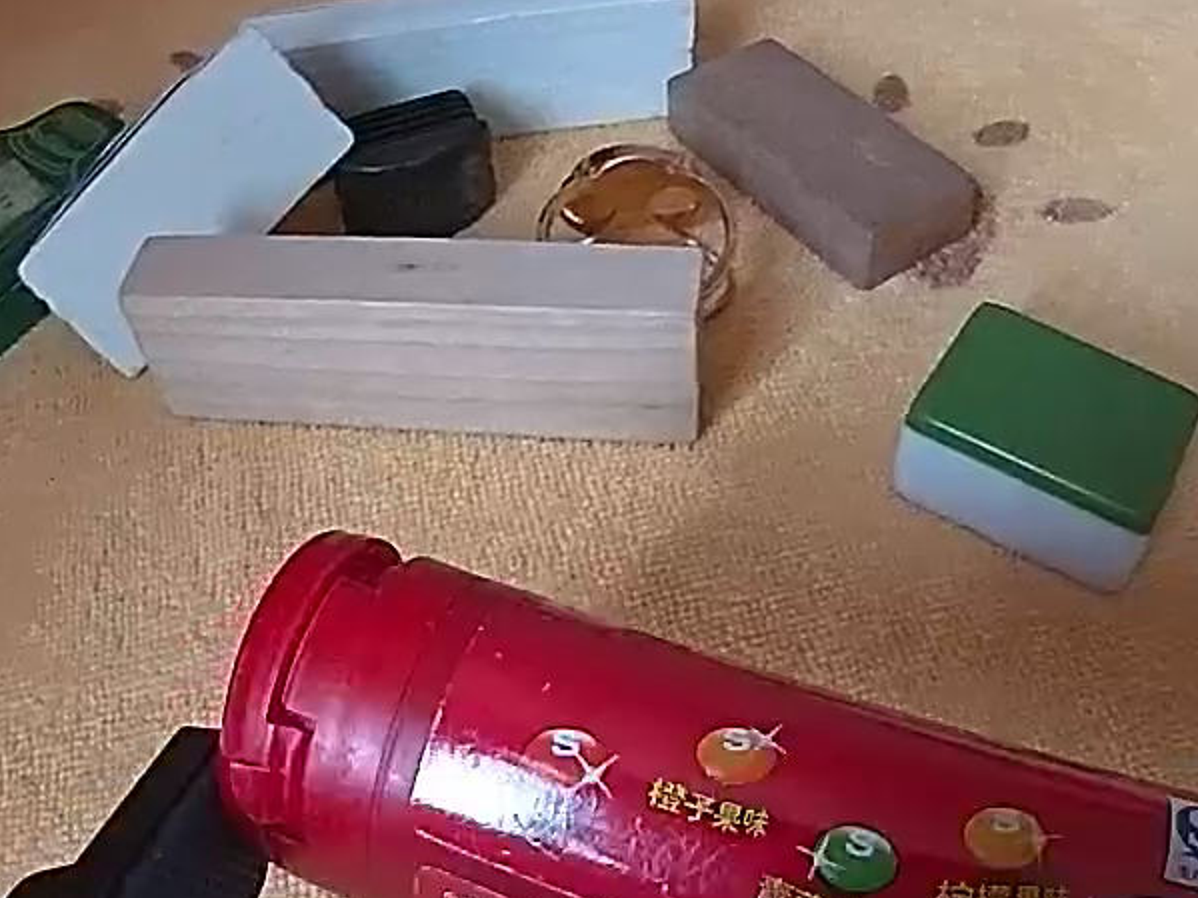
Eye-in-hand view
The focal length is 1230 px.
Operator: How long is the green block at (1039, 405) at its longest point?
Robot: 0.038 m
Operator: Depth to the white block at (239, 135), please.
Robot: 0.196 m
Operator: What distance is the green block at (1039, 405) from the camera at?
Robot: 0.175 m
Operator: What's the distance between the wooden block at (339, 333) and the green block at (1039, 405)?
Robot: 0.103 m
